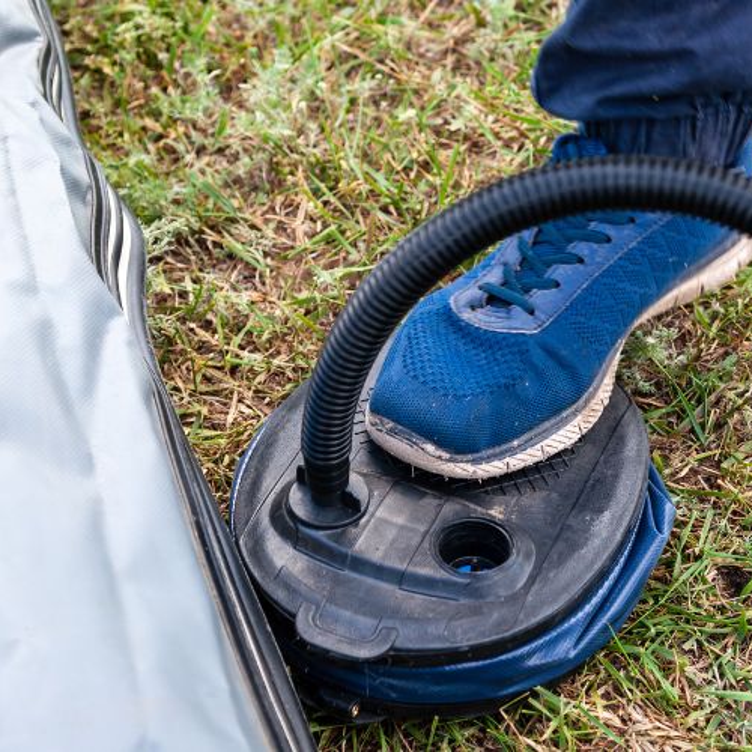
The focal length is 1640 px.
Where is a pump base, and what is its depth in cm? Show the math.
Position in the image: (447, 563)
Edges: (257, 584), (664, 539)
Apparent size = √((664 - 257)² + (584 - 539)²) = 409 px
Physical size ≈ 19.8 cm
Depth = focal length · physical size / apparent size = 1640 · 19.8 / 409 = 79.4 cm
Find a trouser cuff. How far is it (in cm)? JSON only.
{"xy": [685, 133], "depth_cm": 84.3}
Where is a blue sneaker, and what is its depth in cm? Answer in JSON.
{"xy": [539, 334], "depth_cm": 86.0}
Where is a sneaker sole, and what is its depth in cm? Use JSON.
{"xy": [573, 414], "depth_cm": 86.1}
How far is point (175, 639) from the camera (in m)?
0.691
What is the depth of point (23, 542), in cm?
69.1
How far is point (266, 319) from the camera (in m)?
0.995
